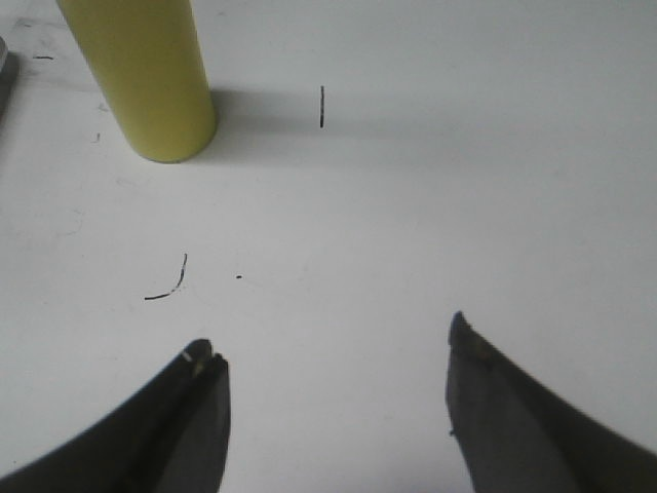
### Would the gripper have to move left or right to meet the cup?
left

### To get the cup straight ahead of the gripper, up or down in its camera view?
up

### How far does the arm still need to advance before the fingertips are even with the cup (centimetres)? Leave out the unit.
16.8

